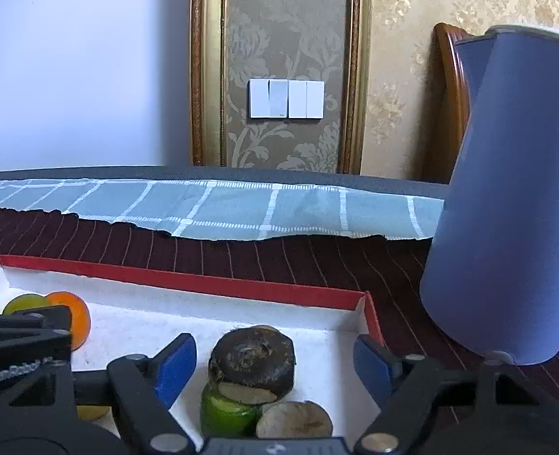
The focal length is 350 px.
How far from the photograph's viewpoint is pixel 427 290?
27.8 cm

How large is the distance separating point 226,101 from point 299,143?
0.665 feet

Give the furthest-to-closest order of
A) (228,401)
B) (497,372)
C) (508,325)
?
(508,325) > (228,401) > (497,372)

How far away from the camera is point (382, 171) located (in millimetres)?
981

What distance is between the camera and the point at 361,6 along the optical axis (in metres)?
0.724

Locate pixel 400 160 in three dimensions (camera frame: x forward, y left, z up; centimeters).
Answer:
(97.9, -34.6, 19.5)

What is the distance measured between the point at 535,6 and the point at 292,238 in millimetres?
1306

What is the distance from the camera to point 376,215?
43.6 centimetres

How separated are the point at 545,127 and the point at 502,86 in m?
0.039

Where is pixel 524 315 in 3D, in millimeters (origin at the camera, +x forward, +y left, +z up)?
(202, -171, -58)

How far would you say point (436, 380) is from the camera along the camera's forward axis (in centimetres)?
7.8

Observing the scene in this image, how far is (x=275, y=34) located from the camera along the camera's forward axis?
0.733 metres

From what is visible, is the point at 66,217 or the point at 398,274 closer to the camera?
the point at 398,274

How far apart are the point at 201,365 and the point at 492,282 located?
0.202 m

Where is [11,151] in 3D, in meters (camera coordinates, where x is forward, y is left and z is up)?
(0.773, 0.732, 0.224)

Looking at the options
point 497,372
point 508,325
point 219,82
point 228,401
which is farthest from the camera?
point 219,82

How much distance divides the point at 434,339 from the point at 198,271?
20.5 cm

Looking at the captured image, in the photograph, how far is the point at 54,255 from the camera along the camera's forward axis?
0.321 meters

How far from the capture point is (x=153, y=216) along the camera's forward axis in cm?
42.2

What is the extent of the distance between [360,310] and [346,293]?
0.016m

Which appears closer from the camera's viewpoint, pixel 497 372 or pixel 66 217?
pixel 497 372

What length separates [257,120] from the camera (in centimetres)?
80.4

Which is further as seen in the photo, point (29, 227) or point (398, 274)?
point (29, 227)
